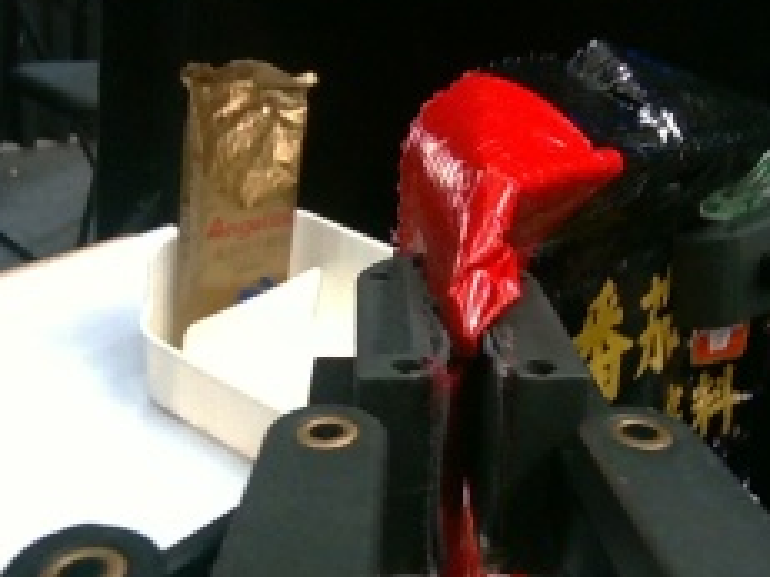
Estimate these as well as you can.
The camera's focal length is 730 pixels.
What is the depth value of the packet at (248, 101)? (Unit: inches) About 15.3 in
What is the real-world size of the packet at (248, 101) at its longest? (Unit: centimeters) About 13.8 cm
